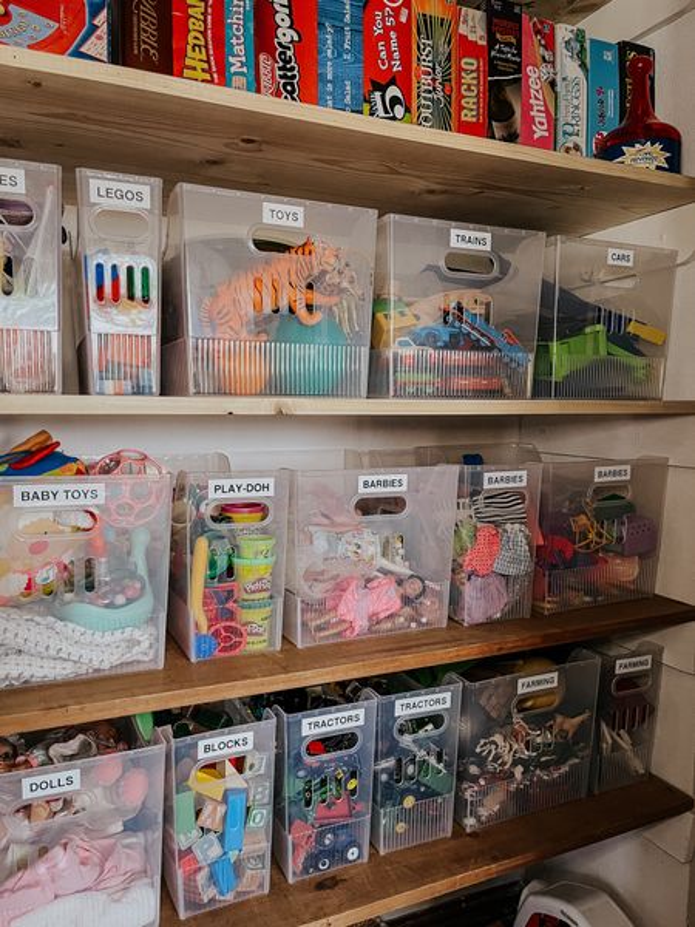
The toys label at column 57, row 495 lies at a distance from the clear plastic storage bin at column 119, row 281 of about 0.24 metres.
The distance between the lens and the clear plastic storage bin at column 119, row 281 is 1.16 metres.
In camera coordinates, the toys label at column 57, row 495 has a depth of 1.14 metres.
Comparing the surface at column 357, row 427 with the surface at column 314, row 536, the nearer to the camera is the surface at column 314, row 536.
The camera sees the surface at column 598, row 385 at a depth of 1.45 metres.
